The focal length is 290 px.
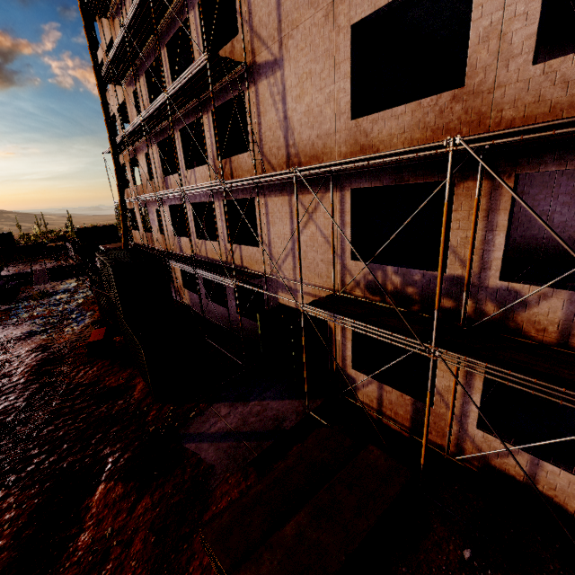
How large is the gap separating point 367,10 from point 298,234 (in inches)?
222

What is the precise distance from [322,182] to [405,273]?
3.85 m

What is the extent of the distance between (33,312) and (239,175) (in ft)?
76.7

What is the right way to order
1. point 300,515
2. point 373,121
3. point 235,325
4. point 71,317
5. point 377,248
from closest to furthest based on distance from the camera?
point 300,515 < point 373,121 < point 377,248 < point 235,325 < point 71,317

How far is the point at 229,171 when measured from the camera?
44.0ft

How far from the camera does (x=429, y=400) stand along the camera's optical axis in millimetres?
6348

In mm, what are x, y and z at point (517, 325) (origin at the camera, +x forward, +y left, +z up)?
(6258, -4996, -831)

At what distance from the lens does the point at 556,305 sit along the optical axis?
5.68 m

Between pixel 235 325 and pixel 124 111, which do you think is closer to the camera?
pixel 235 325

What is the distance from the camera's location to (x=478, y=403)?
7.29 meters

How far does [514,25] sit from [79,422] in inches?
653

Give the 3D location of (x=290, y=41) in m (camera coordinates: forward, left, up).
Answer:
(9.01, -0.10, 7.70)

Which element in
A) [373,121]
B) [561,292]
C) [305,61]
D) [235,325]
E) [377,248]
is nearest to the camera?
[561,292]

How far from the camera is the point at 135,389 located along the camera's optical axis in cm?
1265

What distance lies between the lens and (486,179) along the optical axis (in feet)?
19.8

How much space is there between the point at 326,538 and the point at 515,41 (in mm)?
9962

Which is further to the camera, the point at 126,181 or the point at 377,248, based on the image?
the point at 126,181

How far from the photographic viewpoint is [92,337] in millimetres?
15180

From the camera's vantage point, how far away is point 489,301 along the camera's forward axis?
655cm

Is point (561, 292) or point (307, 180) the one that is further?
point (307, 180)

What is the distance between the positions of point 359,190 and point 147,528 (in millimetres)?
11173

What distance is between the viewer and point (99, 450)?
9.57 m

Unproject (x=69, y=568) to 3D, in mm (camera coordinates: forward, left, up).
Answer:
(6520, 4941, -6367)
